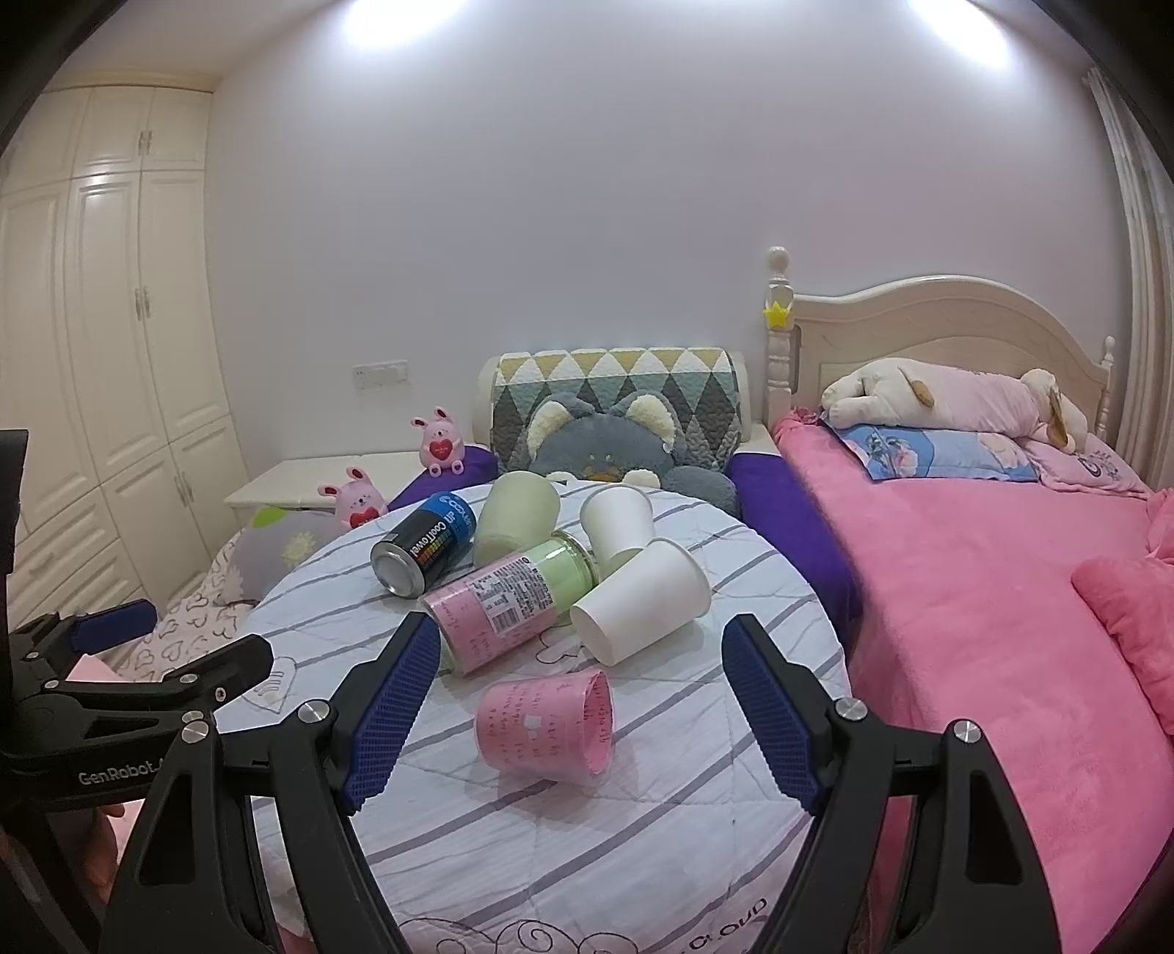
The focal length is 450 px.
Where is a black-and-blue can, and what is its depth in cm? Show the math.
Position in the image: (426, 544)
Endpoints: (403, 520), (448, 570)
Size in pixels = √((448 − 403)² + (570 − 520)²) = 67 px
Actual size ≈ 6.4 cm
Depth = focal length × actual size ÷ size in pixels = 450 × 6.4 ÷ 67 = 43.0 cm
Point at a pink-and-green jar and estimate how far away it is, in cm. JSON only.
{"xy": [507, 606], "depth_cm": 30.9}
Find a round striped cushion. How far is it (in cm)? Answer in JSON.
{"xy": [588, 845], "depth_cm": 18.7}
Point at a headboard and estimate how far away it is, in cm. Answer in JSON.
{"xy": [940, 331], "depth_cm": 98.0}
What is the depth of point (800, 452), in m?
1.02
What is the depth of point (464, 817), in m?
0.20
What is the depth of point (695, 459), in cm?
106.9
